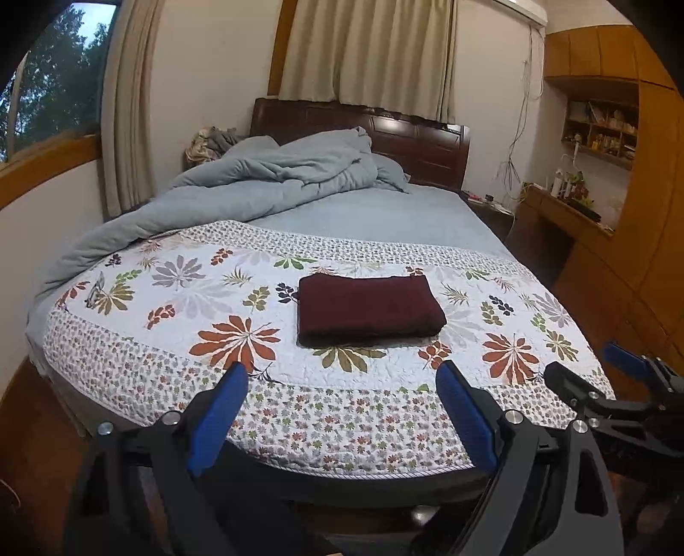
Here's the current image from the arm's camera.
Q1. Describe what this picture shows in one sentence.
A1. A bedroom with a folded dark red cloth lying on a floral-patterned cover on a bed, with black and blue robot grippers in the foreground.

Q2. Need depth of the point at (x=338, y=66) from the camera. Measure in inches. Just the number.
A2. 58.2

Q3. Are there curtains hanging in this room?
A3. Yes, there are curtains hanging in the room.

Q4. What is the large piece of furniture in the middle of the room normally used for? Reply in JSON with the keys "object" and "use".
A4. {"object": "bed", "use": "sleeping"}

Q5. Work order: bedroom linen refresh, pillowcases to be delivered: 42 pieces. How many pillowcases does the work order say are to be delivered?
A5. 42 pieces

Q6. what depth is the point at (x=350, y=416) at
Measure in inches. Just the number.
A6. 15.3

Q7. Which is closer: the point at (x=400, y=385), the point at (x=368, y=310)?
A7. point at (x=400, y=385)

Q8. Which is the more distant of the floral quilt at (x=492, y=308) and the point at (x=148, y=132)?
A8. point at (x=148, y=132)

